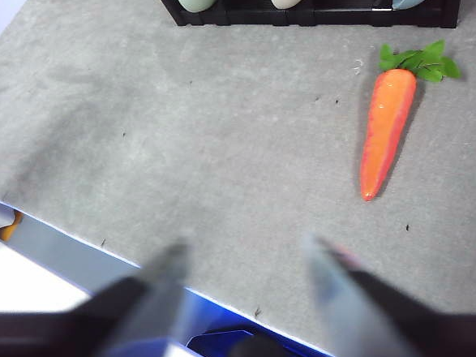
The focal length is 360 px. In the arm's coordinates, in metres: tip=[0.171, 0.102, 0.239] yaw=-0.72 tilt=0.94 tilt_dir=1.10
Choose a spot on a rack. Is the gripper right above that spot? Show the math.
Rack: pixel (335, 0)
Spot straight below the gripper: (330, 328)
Gap right in the picture ≈ 0.049 m
Gap up in the picture ≈ 0.391 m
Picture right, in the arm's axes = (cos(yaw), sin(yaw)) = (cos(-0.72), sin(-0.72)) = (0.752, -0.659)
Picture up, in the arm's axes = (-sin(yaw), cos(yaw)) = (0.659, 0.752)
Move = gap right · picture right + gap up · picture up = 0.049 · (0.752, -0.659) + 0.391 · (0.659, 0.752) = (0.295, 0.262) m
Target = tip + move = (0.171, 0.102) + (0.295, 0.262) = (0.466, 0.364) m
Length of the move = √(0.295² + 0.262²) = 0.395 m
Lined up (within 0.02 m)? 0.395 ≥ 0.02, so no
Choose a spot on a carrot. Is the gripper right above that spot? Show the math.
Carrot: pixel (396, 83)
Spot straight below the gripper: (330, 328)
Gap right in the picture ≈ 0.094 m
Gap up in the picture ≈ 0.218 m
Picture right, in the arm's axes = (cos(yaw), sin(yaw)) = (cos(-0.72), sin(-0.72)) = (0.752, -0.659)
Picture up, in the arm's axes = (-sin(yaw), cos(yaw)) = (0.659, 0.752)
Move = gap right · picture right + gap up · picture up = 0.094 · (0.752, -0.659) + 0.218 · (0.659, 0.752) = (0.214, 0.102) m
Target = tip + move = (0.171, 0.102) + (0.214, 0.102) = (0.385, 0.204) m
Length of the move = √(0.214² + 0.102²) = 0.237 m
Lined up (within 0.02 m)? 0.237 ≥ 0.02, so no
